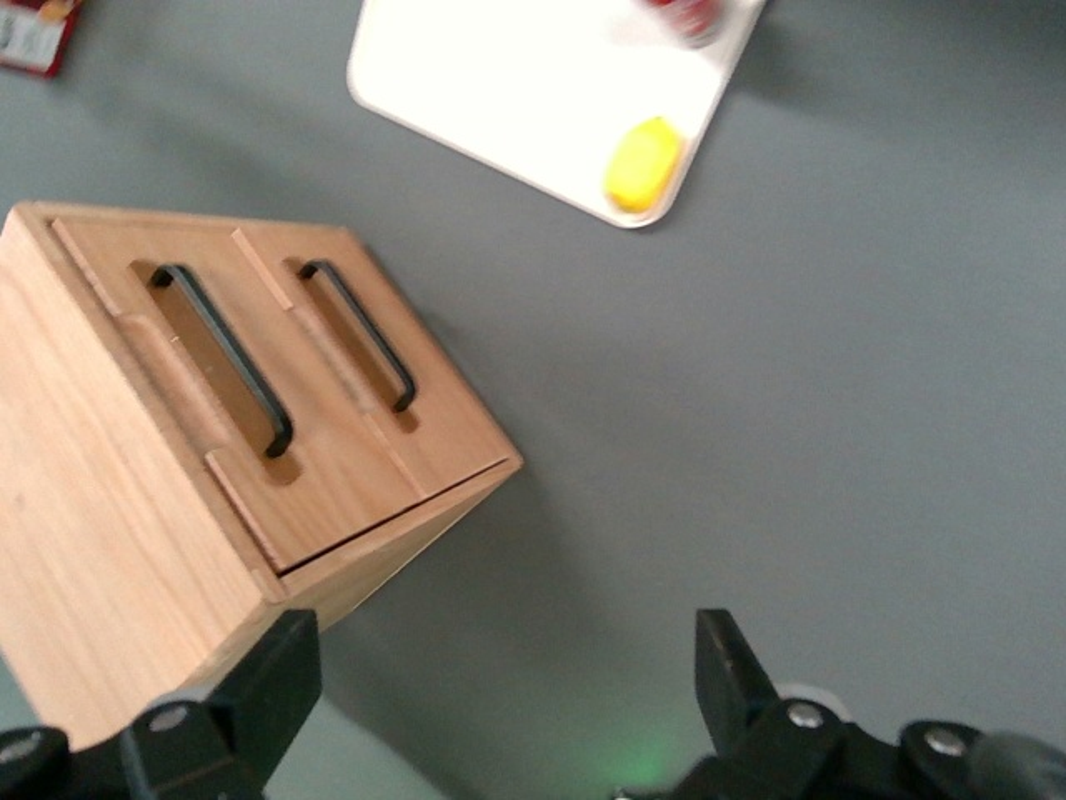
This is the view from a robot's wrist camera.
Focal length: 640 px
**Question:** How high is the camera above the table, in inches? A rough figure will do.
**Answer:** The camera is at 23 inches.

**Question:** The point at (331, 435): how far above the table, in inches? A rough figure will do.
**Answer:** Its height is 9 inches.

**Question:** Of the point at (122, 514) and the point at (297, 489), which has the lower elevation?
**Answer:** The point at (297, 489) is lower.

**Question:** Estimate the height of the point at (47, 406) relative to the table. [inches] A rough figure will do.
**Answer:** Its height is 14 inches.

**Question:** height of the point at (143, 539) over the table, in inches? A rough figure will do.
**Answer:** Its height is 14 inches.

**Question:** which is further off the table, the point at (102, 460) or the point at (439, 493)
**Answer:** It's the point at (102, 460).

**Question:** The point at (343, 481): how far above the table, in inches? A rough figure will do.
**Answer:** Its height is 9 inches.

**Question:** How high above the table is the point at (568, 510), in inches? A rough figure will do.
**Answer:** Its height is 0 inches.

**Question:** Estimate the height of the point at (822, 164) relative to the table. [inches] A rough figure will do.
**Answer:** It's 0 inches up.

